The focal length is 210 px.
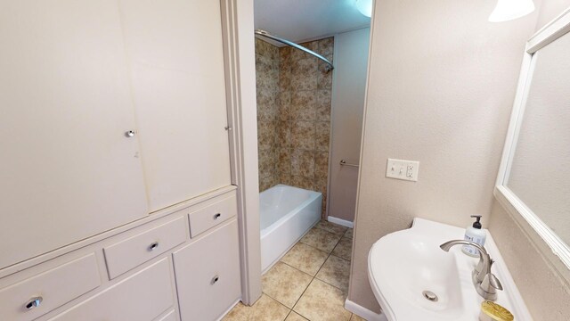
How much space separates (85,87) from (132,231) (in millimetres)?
591

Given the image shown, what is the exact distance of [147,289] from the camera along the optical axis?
39.0 inches

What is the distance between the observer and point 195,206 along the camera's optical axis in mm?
1144

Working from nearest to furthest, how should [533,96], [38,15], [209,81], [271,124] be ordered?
[38,15] < [533,96] < [209,81] < [271,124]

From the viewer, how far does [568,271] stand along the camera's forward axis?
482 mm

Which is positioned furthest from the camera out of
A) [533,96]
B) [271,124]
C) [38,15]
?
[271,124]

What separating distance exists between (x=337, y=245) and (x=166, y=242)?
1.86 meters

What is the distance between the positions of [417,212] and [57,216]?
1.62 m

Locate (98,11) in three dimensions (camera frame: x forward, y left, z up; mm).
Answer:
(730, 657, 525)

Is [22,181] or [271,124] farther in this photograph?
[271,124]

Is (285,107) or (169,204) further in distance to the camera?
(285,107)

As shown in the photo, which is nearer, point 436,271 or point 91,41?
point 91,41

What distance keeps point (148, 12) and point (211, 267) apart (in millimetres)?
1365

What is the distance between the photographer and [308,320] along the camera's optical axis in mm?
1472

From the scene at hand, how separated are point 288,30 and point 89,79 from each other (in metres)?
2.06

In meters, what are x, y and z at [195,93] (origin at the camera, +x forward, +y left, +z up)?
(1.08, 0.47, 0.35)

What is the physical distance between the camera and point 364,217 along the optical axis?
4.47 feet

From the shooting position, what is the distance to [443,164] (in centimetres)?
110

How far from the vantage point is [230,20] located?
1.14 meters

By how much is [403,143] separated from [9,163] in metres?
1.59

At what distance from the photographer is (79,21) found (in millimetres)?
699

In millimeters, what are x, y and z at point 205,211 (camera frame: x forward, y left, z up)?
(1191, 458, -294)

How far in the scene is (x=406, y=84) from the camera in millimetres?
1112
